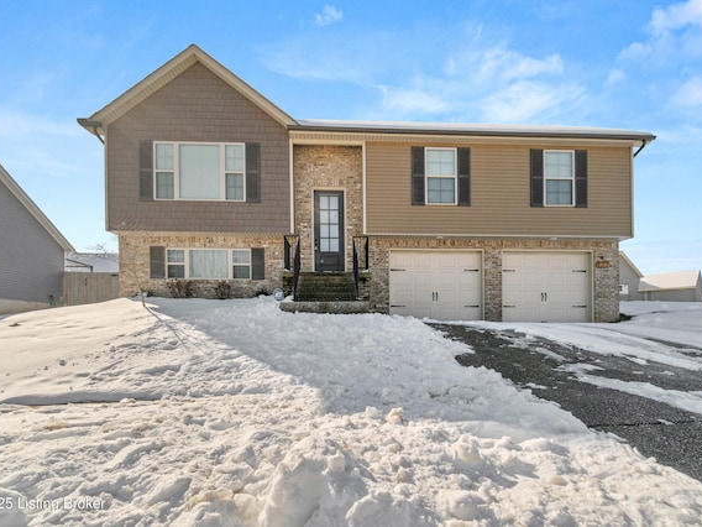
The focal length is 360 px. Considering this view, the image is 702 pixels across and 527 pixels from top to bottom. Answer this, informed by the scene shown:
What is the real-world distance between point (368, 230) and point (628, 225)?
7.86 metres

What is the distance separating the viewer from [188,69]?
1005 centimetres

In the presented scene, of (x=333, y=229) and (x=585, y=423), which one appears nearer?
(x=585, y=423)

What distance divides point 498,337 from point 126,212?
385 inches

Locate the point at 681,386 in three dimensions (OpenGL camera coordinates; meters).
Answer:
(4.05, -1.50, -4.26)

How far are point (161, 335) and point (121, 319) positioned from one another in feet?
5.97

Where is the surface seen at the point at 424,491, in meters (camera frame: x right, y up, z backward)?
(0.43, -1.32, -2.06)

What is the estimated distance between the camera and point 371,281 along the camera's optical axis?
10.2 meters

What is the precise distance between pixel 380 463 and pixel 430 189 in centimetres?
905

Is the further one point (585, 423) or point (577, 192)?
point (577, 192)

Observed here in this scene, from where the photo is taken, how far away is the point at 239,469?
2304mm

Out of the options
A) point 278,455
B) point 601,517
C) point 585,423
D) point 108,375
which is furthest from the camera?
point 108,375

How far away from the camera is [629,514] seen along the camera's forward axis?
196 centimetres

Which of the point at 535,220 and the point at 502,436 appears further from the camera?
the point at 535,220

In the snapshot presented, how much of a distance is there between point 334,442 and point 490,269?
9265mm

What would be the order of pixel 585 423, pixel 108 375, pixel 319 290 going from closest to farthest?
pixel 585 423, pixel 108 375, pixel 319 290

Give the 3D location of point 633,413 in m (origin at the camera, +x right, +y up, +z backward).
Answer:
(2.73, -1.45, -3.38)

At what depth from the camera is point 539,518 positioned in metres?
1.90

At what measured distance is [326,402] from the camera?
3.41 metres

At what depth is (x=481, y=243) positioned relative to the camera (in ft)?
34.7

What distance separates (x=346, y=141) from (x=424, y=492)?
9.54 m

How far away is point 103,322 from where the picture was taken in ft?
22.1

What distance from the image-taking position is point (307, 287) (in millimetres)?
9421
